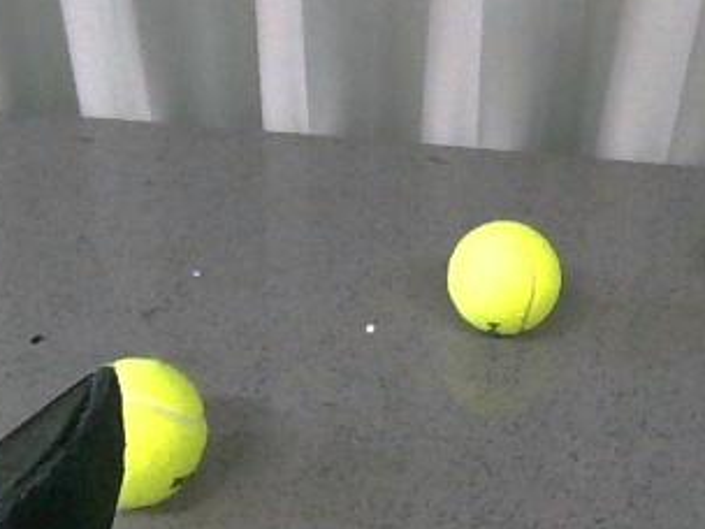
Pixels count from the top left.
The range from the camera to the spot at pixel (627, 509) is 44.6 centimetres.
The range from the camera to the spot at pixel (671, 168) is 73.9 centimetres.
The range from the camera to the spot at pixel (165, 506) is 44.3 centimetres.
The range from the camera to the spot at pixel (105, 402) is 9.8 centimetres.
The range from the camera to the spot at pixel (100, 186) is 69.1 centimetres.
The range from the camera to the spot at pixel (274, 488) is 45.5 centimetres.
